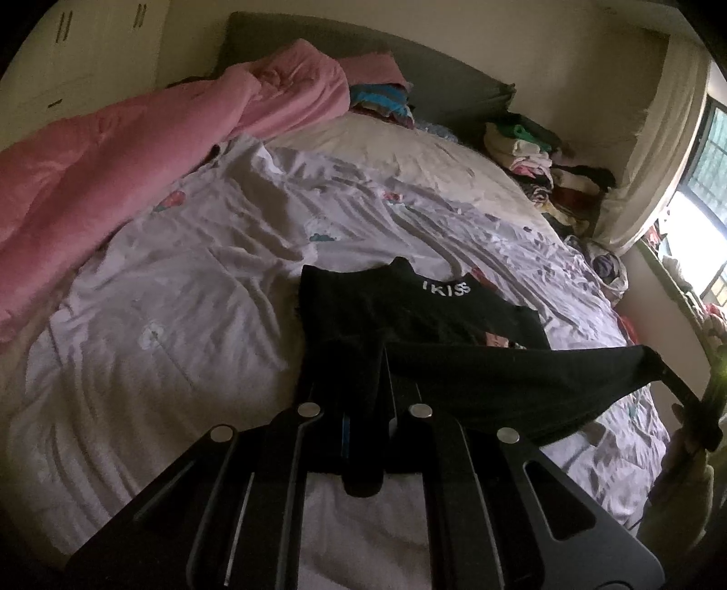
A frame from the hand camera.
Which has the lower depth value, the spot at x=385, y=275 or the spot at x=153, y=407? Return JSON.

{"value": "spot at x=153, y=407"}

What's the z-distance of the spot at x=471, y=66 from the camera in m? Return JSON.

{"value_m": 1.501}

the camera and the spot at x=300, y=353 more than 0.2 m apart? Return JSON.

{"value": true}

